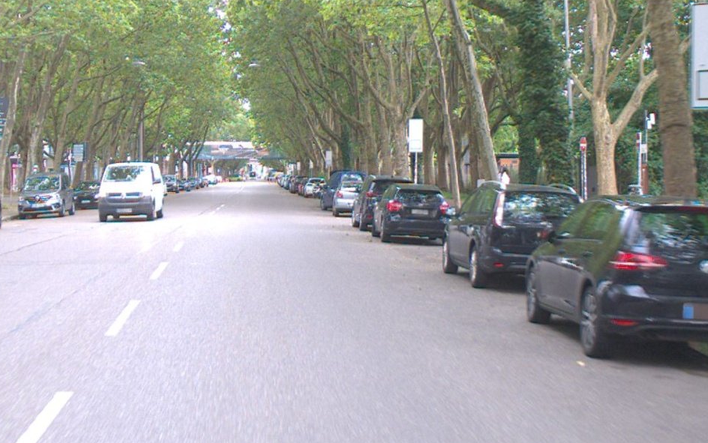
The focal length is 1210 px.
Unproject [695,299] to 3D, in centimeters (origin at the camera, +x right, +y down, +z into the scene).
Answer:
(296, 64, 1076)

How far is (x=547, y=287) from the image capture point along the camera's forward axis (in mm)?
13461

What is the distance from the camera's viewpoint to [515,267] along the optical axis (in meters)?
17.6

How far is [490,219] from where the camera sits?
57.4ft

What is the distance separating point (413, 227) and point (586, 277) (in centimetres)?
1820

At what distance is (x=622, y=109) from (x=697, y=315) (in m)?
42.3

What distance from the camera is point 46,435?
23.1ft

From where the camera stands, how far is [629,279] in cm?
1092

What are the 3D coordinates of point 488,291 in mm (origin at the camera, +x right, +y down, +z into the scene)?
(1877, 931, 17122)

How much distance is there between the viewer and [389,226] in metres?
29.9

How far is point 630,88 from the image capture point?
5243 cm

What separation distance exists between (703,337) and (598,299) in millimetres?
971

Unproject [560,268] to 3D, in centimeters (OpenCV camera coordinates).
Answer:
(215, 46, 1284)

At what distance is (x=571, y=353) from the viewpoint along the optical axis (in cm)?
1130

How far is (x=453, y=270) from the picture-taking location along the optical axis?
20.7m

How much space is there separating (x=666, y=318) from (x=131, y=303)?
626cm
